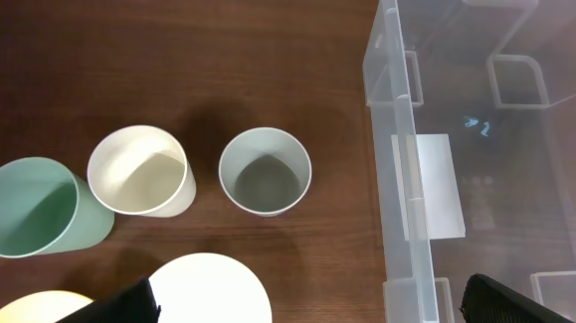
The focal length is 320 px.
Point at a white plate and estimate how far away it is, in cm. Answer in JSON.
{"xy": [209, 292], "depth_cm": 31.0}
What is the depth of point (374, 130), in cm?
38.0
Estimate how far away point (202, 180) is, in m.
0.351
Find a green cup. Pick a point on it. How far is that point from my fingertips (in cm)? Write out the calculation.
Where the fingertips would meet: pixel (310, 294), depth ≈ 9.5 cm
Green cup: pixel (52, 220), depth ≈ 31.0 cm
Forward = object depth - fingertip depth = 31.0 - 9.5 = 21.5 cm
Right of the fingertips ≈ -25.3 cm
Down from the fingertips ≈ 0.5 cm
Straight-line distance = √(forward² + right² + down²) = √(21.5² + (-25.3)² + 0.5²) = 33.2 cm
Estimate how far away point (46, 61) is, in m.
0.369
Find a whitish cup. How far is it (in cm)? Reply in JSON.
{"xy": [140, 179], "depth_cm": 32.5}
